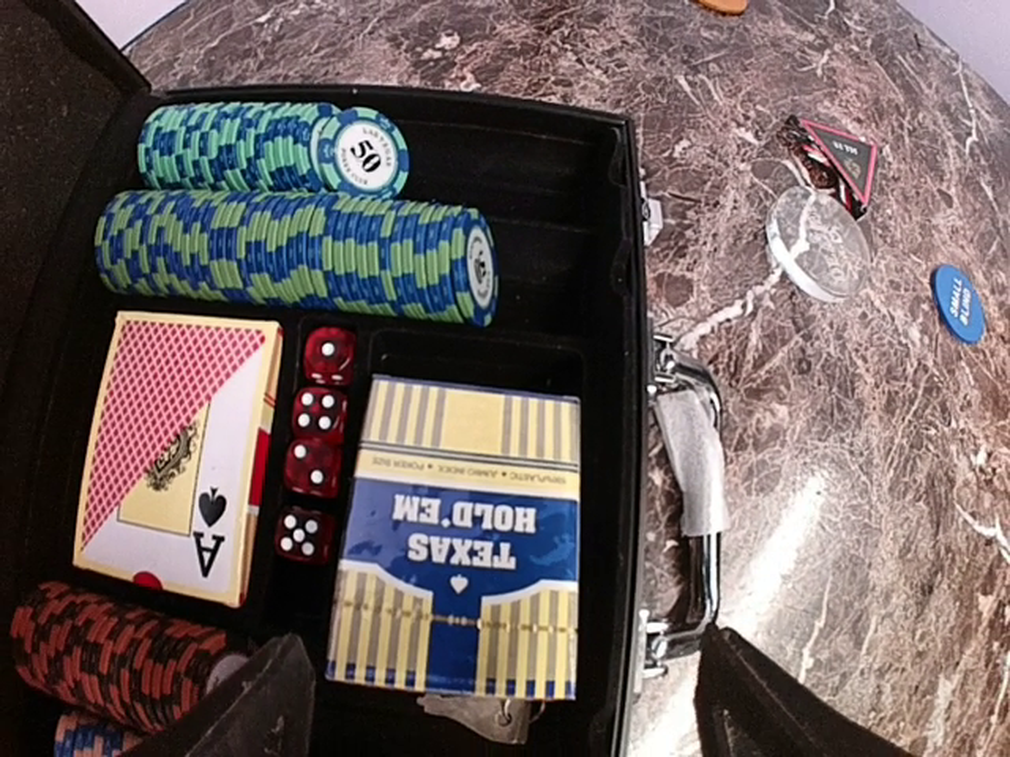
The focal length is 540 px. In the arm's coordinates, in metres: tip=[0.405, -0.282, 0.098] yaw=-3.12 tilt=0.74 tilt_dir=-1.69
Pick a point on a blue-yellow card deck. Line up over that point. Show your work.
Blue-yellow card deck: at (458, 592)
Where the gripper would land: (485, 636)
Offset right in the picture ≈ -0.007 m
Offset up in the picture ≈ 0.012 m
Picture right, in the arm's axes = (cos(yaw), sin(yaw)) = (cos(-3.12), sin(-3.12)) = (-1.000, -0.022)
Picture up, in the arm's axes = (-sin(yaw), cos(yaw)) = (0.022, -1.000)
Move = offset right * picture right + offset up * picture up = -0.007 * (-1.000, -0.022) + 0.012 * (0.022, -1.000) = (0.007, -0.012) m
Goal = tip + move = (0.405, -0.282) + (0.007, -0.012) = (0.412, -0.294) m
Length of the move = sqrt(0.007^2 + (-0.012)^2) = 0.014 m
Already lined up (within 0.02 m)? 0.014 < 0.02, so yes
